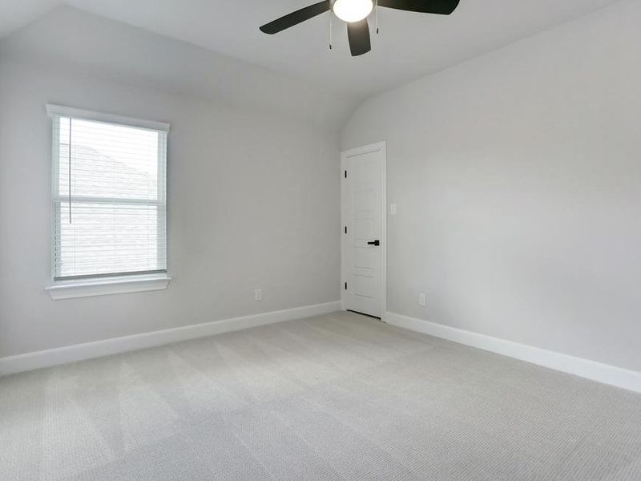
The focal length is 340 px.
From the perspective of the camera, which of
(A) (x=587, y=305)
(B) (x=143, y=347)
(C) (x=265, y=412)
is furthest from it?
(B) (x=143, y=347)

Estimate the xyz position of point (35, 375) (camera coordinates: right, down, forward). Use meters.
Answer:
(-2.24, 1.06, 2.75)

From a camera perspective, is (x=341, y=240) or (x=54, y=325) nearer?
(x=54, y=325)

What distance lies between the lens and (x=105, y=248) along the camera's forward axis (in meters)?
3.17

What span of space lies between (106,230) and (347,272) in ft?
9.51

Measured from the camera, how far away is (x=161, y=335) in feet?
11.3

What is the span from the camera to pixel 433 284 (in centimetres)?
370

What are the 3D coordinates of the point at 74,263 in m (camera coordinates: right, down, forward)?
(-2.14, 0.20, 3.03)

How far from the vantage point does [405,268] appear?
399cm

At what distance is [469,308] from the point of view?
338cm

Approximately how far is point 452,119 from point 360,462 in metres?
3.17

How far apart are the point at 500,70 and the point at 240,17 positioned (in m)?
2.30

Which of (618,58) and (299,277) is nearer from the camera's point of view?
(618,58)

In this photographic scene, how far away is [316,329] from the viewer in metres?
3.94

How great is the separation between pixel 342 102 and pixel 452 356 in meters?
3.22

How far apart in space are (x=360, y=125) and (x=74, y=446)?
416 cm

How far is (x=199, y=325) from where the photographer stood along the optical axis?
3.68 m

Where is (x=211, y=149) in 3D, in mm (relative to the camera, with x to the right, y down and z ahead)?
(-1173, -983, 3746)

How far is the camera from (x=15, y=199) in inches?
110

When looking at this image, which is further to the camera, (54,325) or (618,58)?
(54,325)

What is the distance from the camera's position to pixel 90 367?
2.90m

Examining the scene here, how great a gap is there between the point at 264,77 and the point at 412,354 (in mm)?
3154

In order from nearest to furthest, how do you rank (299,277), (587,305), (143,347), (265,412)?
(265,412) → (587,305) → (143,347) → (299,277)
